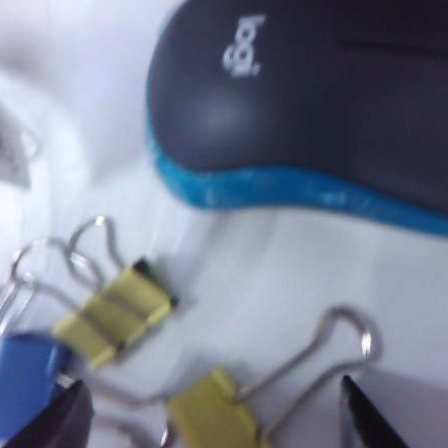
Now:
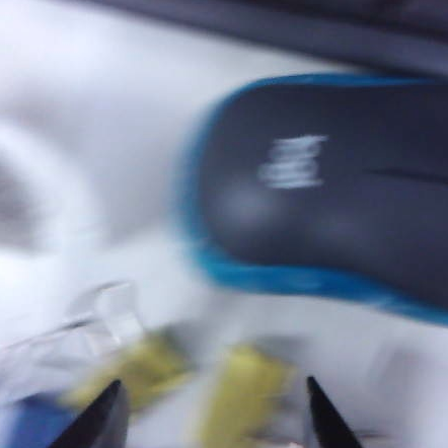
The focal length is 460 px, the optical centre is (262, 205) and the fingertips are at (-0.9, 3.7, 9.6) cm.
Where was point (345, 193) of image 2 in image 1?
[301, 75]
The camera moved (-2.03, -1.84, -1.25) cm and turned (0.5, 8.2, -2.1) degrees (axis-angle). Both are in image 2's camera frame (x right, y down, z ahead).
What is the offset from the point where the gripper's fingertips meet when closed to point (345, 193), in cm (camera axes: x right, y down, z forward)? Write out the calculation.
Match in image 1: (301, 75)
Lens distortion: small
With the camera's turn undone = (301, 75) rotated by (-0.5, -8.2, 2.1) degrees = (240, 80)
Shift in y = 80 - 193 = -113 px
Pixels from centre = 80 - 205 = -125 px
Depth = (focal length · move down - pixels from centre · move ahead) / shift = (460 · (-1.84) - (-125) · (-1.25)) / (-113) = (-846.4 - 156.25) / (-113) = -1002.65 / (-113) = 8.9 cm
Right of the camera = (x - centre x) · depth / focal length = (345 - 262) · 8.9 / 460 = 1.6 cm
Down from the camera = (y - centre y) · depth / focal length = (193 - 205) · 8.9 / 460 = -0.2 cm
From the fingertips = (right, down, depth) - fingertips = (1.6, -0.2, 8.9) - (-0.9, 3.7, 9.6) = (2.5, -3.9, -0.7) cm
Between the fingers? no
